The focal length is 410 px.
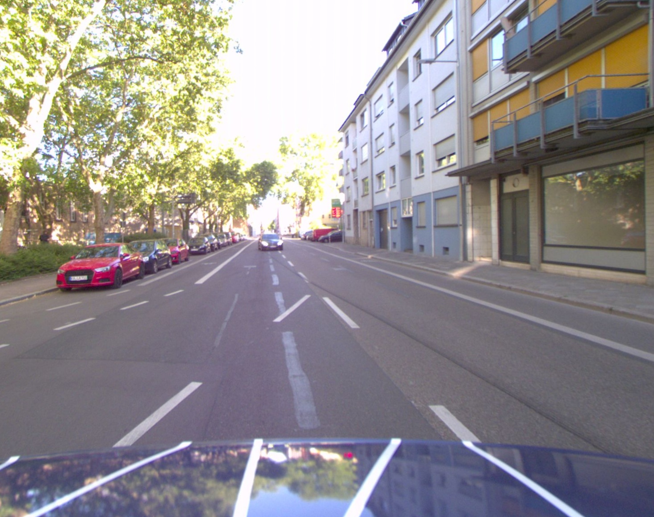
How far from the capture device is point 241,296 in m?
10.6

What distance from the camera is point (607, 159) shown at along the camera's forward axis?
11675 mm

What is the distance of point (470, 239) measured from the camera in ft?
60.4

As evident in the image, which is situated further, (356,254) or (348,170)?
(348,170)

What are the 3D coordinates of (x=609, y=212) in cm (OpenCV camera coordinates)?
(860, -150, 1444)

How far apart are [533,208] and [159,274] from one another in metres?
14.3

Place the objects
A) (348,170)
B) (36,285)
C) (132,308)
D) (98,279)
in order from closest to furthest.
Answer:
(132,308) < (98,279) < (36,285) < (348,170)

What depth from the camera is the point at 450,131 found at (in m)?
19.7

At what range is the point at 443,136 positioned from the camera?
20417 mm

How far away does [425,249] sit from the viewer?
2325 centimetres

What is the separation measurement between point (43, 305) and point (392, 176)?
2352 centimetres

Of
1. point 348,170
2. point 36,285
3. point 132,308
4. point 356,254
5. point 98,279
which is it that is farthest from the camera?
point 348,170

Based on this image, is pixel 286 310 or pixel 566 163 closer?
pixel 286 310

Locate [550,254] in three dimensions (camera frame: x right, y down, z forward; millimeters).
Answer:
(6657, -196, 13961)

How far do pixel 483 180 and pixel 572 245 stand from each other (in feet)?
14.1

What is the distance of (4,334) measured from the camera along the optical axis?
6654mm

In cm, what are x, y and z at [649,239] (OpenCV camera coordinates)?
(704, -47, 1052)

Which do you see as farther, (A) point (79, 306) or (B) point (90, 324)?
(A) point (79, 306)

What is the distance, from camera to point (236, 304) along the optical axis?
9.40 m

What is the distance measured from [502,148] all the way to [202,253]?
2547 cm

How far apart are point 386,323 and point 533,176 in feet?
30.7

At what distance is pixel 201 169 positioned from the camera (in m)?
32.8

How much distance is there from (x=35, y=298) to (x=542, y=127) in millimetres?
14571
